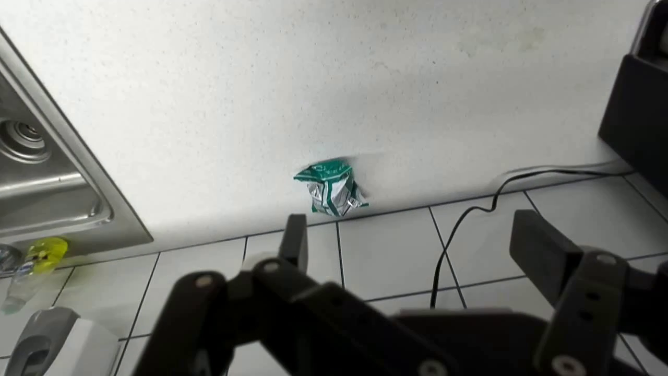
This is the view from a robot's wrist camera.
(1) Where along the depth axis is pixel 239,165, counting from the camera? Use centimeters.
Solution: Approx. 72.0 cm
(2) Given pixel 442,232 and pixel 570,59, return the one farther from the camera.
Solution: Pixel 442,232
(3) I need to know: is pixel 513,26 nearer the camera than pixel 203,253 is?
Solution: Yes
(4) Please report the distance between the lens and pixel 83,155. Use centimeters.
Solution: Approx. 67.9 cm
(5) Estimate, in the real 3D scene, the distance from pixel 239,165 to pixel 513,26. Use centimeters.
Solution: Approx. 51.9 cm
